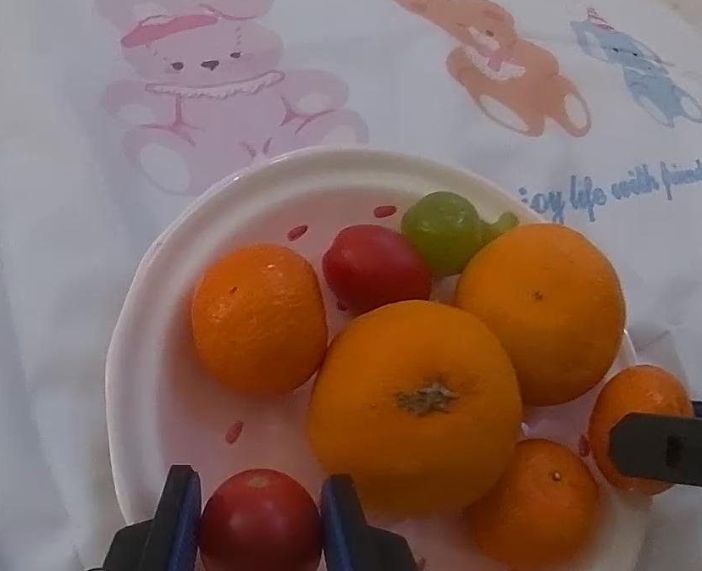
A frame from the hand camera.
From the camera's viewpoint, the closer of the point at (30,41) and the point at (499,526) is the point at (499,526).
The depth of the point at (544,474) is 15 cm.
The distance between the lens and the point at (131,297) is 14 cm.
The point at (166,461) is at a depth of 13 cm.
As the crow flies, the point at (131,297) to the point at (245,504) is 7 cm.
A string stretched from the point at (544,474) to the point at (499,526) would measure 2 cm.
